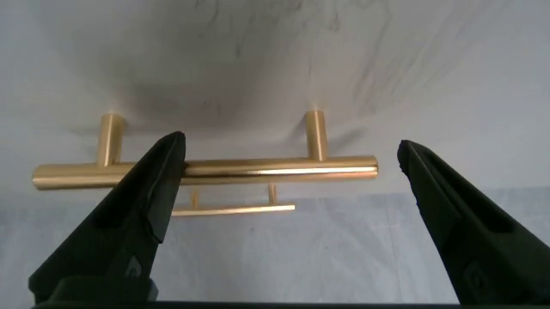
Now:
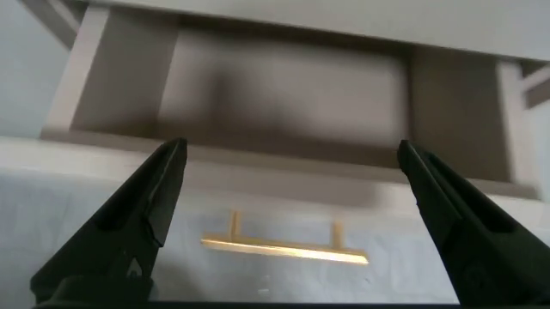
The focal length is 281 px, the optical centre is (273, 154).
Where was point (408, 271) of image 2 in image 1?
[422, 289]
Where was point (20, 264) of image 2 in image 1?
out of view
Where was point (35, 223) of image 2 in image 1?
out of view
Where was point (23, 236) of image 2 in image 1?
out of view
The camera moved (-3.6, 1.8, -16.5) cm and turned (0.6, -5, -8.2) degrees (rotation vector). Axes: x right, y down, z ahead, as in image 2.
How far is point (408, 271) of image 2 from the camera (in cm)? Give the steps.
In image 1: (422, 289)
Lens distortion: small
Without the rotation = (422, 289) rotated by (-0.6, 5, 8.2) degrees = (433, 322)
Parallax in y = 322 - 271 = 51 px
Pixels from centre = 322 - 154 = 168 px
Depth = (focal length * move down - pixels from centre * move ahead) / parallax = (281 * 1.8 - 168 * (-16.5)) / 51 = (505.8 - (-2772)) / 51 = 3277.8 / 51 = 64.3 cm
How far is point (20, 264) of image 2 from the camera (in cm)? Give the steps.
In image 1: out of view, so can't triangulate
Depth by eye ≈ 63.0 cm
